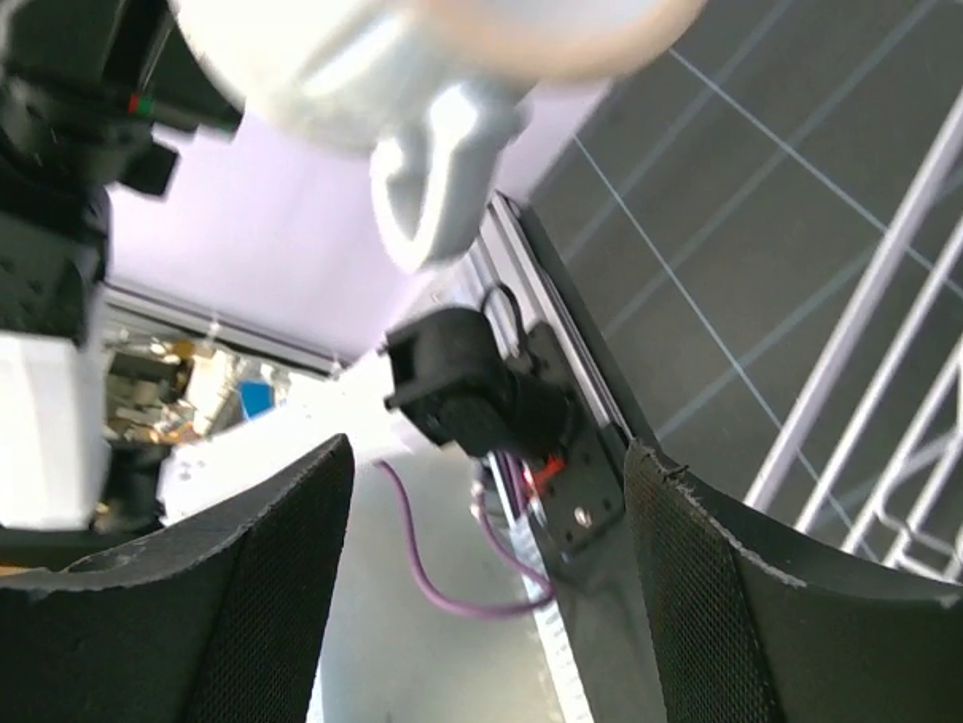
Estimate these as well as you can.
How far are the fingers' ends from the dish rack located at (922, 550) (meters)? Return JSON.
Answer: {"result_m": 0.243}
